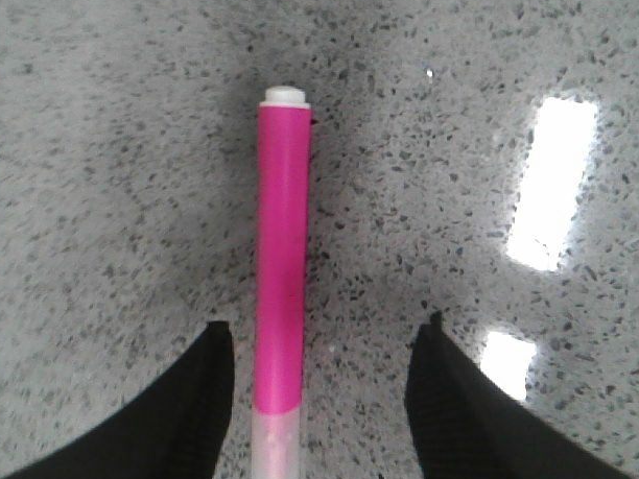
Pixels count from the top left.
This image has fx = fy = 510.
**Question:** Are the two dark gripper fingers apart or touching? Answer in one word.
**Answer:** Apart

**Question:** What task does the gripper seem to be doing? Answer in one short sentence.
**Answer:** It seems to be reaching for a slim pink and white stick-like object to pick it up.

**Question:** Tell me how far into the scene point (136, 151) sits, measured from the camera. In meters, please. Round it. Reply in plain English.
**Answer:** Somewhere near 0.18 m.

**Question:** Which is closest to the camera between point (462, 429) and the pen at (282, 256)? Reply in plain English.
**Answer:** Looks like point (462, 429).

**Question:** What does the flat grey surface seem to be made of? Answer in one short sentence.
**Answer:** It seems to be made of polished, speckled stone.

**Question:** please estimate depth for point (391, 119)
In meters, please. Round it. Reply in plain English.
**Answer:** That's 0.16 m.

